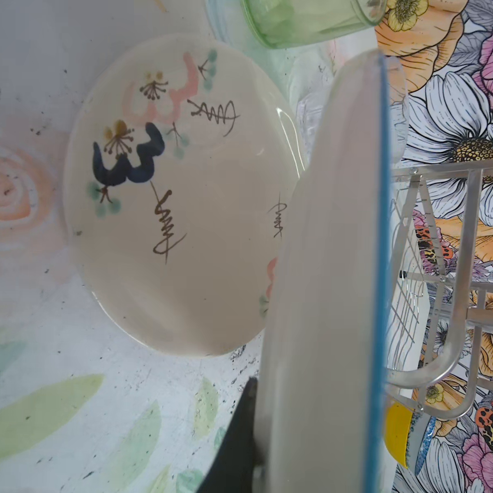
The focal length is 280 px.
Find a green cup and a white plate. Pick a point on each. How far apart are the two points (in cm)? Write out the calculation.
Green cup: at (287, 23), depth ≈ 20.6 cm
White plate: at (183, 167), depth ≈ 18.0 cm
Gap across the image ≈ 12.7 cm
Depth gap = 20.6 - 18.0 = 2.6 cm
Straight-line distance = sqrt(gap across the image^2 + depth gap^2) = sqrt(12.7^2 + 2.6^2) = 13.0 cm
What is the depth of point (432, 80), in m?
0.46
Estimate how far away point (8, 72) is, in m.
0.12
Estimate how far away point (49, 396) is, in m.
0.14
